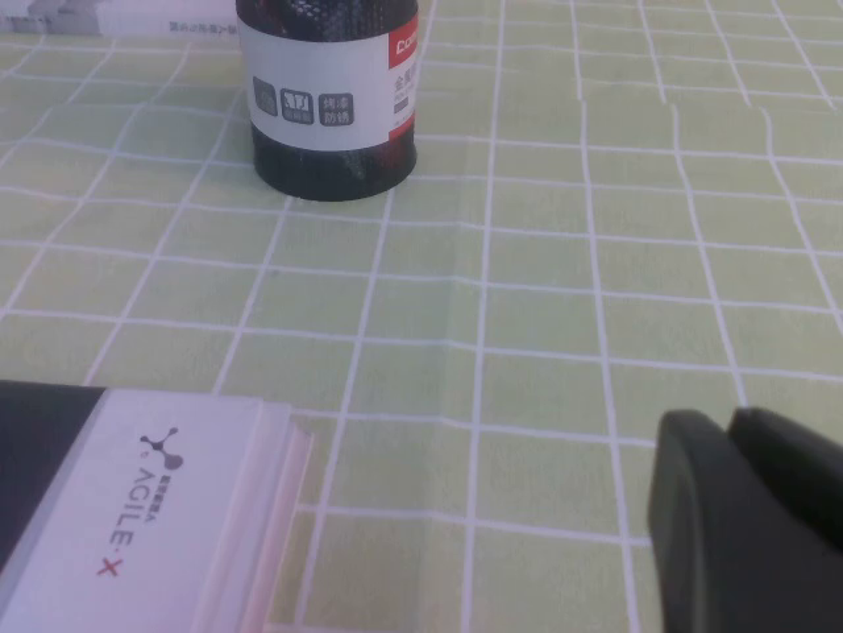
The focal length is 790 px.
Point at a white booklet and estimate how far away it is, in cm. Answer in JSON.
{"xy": [146, 501], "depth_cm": 23.8}
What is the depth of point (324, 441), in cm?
27.3
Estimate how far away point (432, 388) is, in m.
0.291
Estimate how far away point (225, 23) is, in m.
0.497
